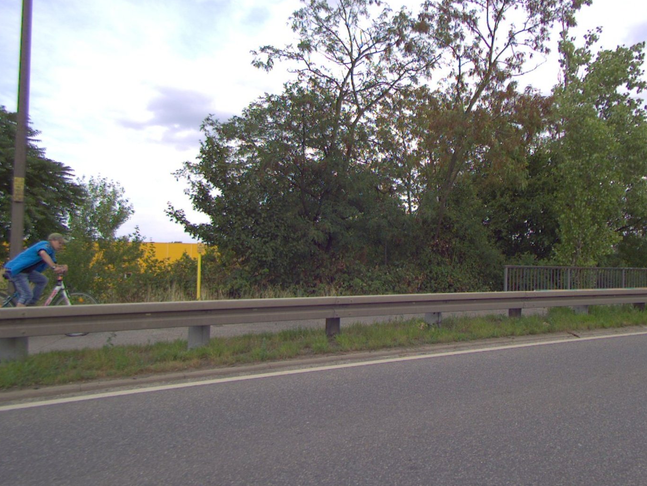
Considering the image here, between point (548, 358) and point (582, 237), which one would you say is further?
point (582, 237)

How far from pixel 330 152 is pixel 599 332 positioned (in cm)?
744

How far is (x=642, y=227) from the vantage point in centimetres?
2176

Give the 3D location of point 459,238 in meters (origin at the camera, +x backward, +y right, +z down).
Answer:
(-14.20, 4.20, -0.15)

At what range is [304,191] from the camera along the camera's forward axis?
1263 centimetres

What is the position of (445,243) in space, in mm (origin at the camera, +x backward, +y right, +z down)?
(-13477, 3578, 22)

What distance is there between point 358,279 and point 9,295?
7379mm

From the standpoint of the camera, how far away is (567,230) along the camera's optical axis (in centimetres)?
1458

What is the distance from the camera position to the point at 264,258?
33.8ft

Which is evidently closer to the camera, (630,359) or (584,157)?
(630,359)

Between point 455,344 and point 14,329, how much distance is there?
5.75m

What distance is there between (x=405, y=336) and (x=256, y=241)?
4580 millimetres

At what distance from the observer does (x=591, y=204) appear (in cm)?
1438

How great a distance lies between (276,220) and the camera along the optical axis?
11.0 metres

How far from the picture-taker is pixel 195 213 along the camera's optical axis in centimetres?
1137

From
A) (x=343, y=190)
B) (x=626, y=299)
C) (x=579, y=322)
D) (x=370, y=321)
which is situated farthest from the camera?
(x=343, y=190)

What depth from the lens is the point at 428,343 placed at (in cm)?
702

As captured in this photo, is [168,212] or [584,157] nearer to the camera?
[168,212]

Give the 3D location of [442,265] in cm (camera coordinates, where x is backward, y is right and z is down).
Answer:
(-1332, 344, 63)

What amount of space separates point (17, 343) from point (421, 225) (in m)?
10.6

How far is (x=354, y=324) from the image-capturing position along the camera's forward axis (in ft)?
25.8

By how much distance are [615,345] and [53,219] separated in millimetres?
15769

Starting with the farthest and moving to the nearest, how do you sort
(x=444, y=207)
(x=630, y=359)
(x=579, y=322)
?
(x=444, y=207), (x=579, y=322), (x=630, y=359)
